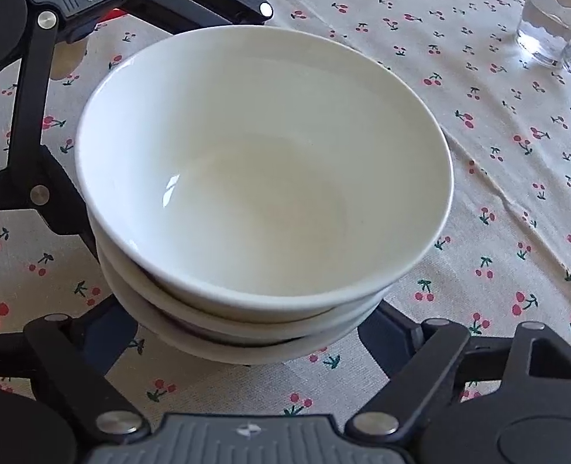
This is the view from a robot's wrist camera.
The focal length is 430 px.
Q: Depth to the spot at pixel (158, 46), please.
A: 123 millimetres
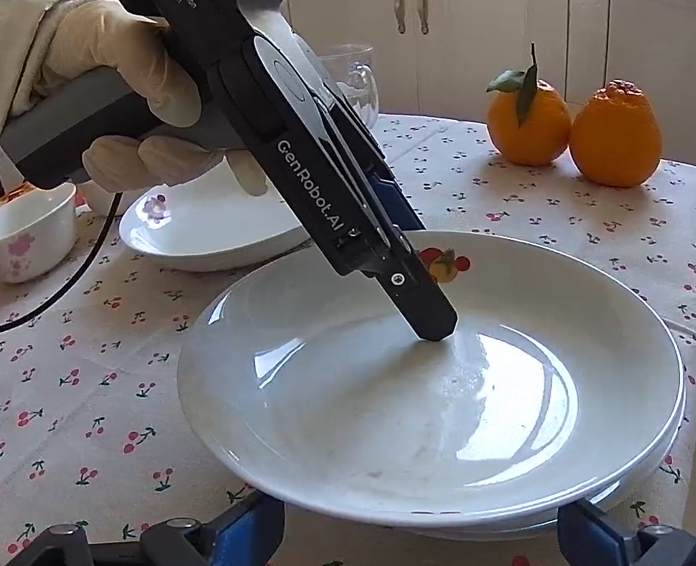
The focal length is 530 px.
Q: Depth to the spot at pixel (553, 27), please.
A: 1022 millimetres
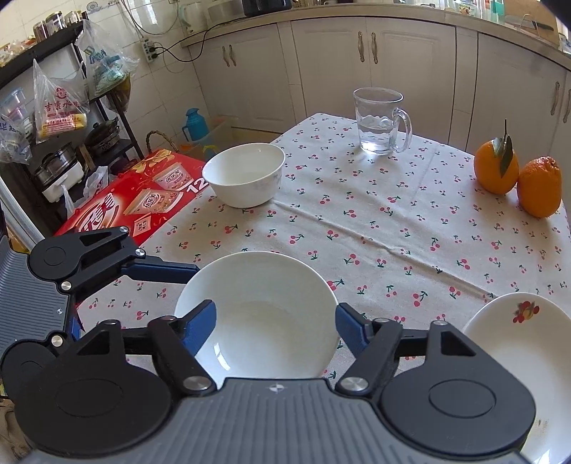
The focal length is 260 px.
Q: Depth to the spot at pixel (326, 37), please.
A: 887 millimetres
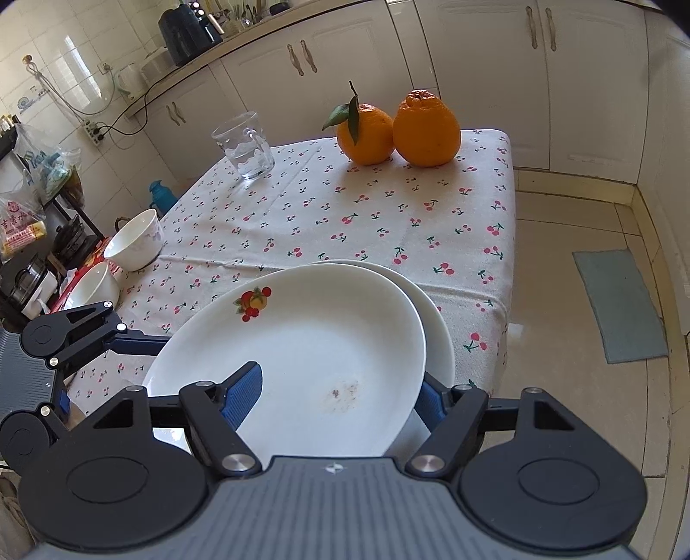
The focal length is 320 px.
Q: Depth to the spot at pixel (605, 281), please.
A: 690 millimetres
